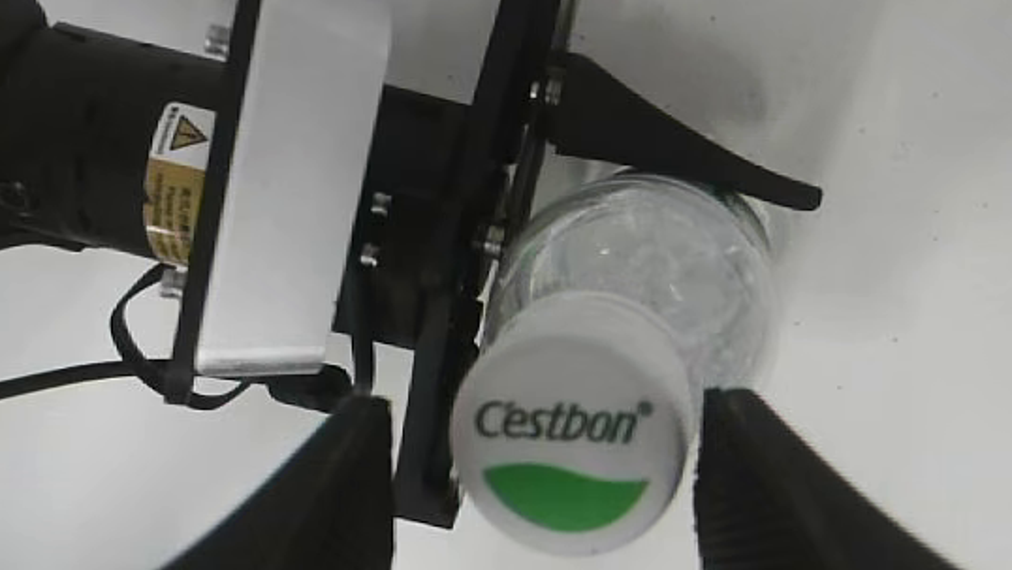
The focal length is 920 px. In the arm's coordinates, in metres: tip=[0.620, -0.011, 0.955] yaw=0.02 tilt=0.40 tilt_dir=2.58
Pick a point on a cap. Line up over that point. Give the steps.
Cap: at (570, 452)
Spot straight below the gripper: (547, 459)
Offset right in the image ≈ 0.004 m
Offset up in the image ≈ 0.003 m
Image right, in the arm's axes = (cos(yaw), sin(yaw)) = (cos(0.02), sin(0.02)) = (1.000, 0.020)
Image up, in the arm's axes = (-sin(yaw), cos(yaw)) = (-0.020, 1.000)
Move = offset right · image right + offset up · image up = 0.004 · (1.000, 0.020) + 0.003 · (-0.020, 1.000) = (0.004, 0.003) m
Goal = tip + move = (0.620, -0.011) + (0.004, 0.003) = (0.624, -0.008) m
Distance to move = √(0.004² + 0.003²) = 0.005 m
Lined up to begin with (within 0.02 m)? 0.005 < 0.02, so yes
